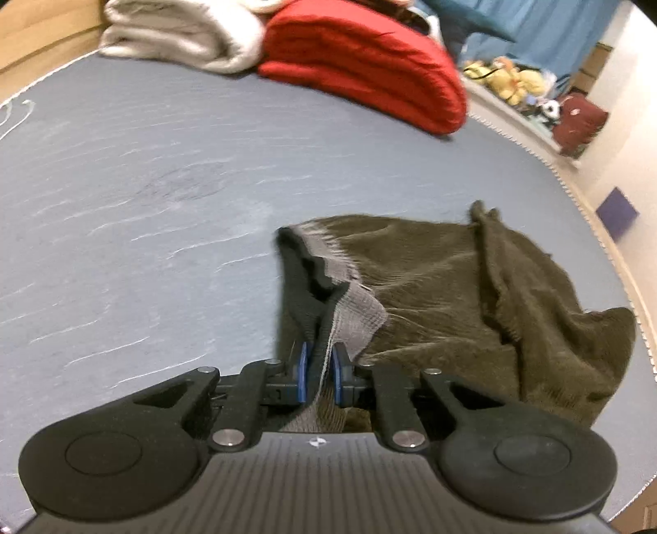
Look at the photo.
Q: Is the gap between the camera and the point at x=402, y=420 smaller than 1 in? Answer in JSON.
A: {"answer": false}
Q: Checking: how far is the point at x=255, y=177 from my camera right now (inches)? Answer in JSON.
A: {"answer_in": 15.2}
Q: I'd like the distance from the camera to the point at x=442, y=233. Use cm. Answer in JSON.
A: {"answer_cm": 43.0}
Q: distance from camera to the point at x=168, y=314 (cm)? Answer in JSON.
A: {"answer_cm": 24.3}
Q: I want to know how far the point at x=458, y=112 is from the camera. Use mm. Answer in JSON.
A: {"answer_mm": 668}
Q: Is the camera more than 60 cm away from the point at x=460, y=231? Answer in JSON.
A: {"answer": false}
